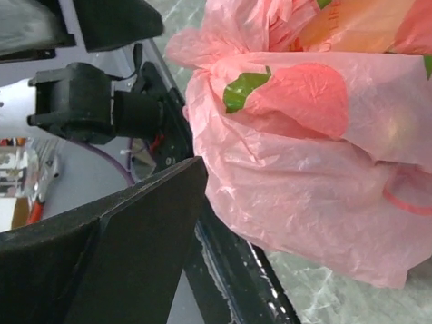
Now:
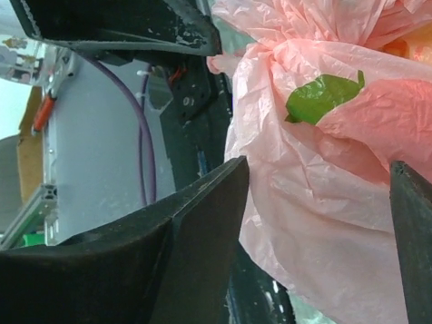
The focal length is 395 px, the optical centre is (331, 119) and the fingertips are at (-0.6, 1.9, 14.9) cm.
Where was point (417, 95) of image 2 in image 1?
[306, 72]
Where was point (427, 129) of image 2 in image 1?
[319, 93]
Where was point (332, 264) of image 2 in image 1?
[278, 201]
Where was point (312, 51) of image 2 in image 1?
[234, 62]
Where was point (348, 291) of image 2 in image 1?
[295, 217]
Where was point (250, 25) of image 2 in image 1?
[192, 57]
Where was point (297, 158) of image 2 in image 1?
[237, 134]
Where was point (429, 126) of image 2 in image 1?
[320, 90]
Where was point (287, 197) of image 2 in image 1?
[238, 165]
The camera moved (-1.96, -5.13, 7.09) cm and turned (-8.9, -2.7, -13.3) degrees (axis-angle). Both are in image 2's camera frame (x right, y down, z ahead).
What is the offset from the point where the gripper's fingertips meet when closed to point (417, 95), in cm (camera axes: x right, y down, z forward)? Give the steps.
In image 1: (306, 72)
Lens distortion: small
Without the rotation = (306, 72) rotated by (8.9, 2.7, 13.3) degrees = (343, 6)
Disparity in y = 6 - 95 = -89 px
Pixels from centre = 6 - 119 = -113 px
Depth = (focal length * move down - pixels from centre * move ahead) / disparity = (395 * (-5.13) - (-113) * 7.09) / (-89) = (-2026.35 - (-801.17)) / (-89) = -1225.18 / (-89) = 13.8 cm
Right of the camera = (x - centre x) * depth / focal length = (417 - 331) * 13.8 / 395 = 3.0 cm
Down from the camera = (y - centre y) * depth / focal length = (95 - 119) * 13.8 / 395 = -0.8 cm
Offset = (right, down, depth) - fingertips = (3.0, -0.8, 13.8) - (-0.6, 1.9, 14.9) = (3.6, -2.7, -1.1) cm
Between the fingers? no
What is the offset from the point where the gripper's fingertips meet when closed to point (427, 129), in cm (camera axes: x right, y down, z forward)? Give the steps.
In image 1: (319, 93)
Lens distortion: small
Without the rotation = (319, 93) rotated by (8.9, 2.7, 13.3) degrees = (351, 31)
Disparity in y = 31 - 129 = -98 px
Pixels from centre = 31 - 119 = -88 px
Depth = (focal length * move down - pixels from centre * move ahead) / disparity = (395 * (-5.13) - (-88) * 7.09) / (-98) = (-2026.35 - (-623.92)) / (-98) = -1402.43 / (-98) = 14.3 cm
Right of the camera = (x - centre x) * depth / focal length = (427 - 331) * 14.3 / 395 = 3.5 cm
Down from the camera = (y - centre y) * depth / focal length = (129 - 119) * 14.3 / 395 = 0.4 cm
Offset = (right, down, depth) - fingertips = (3.5, 0.4, 14.3) - (-0.6, 1.9, 14.9) = (4.1, -1.5, -0.6) cm
Between the fingers? maybe
